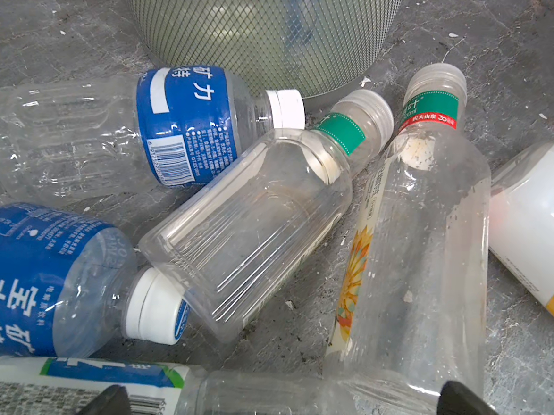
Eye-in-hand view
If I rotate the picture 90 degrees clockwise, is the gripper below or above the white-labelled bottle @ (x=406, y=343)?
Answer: Above.
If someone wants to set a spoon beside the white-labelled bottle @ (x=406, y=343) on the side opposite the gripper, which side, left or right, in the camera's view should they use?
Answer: Right.
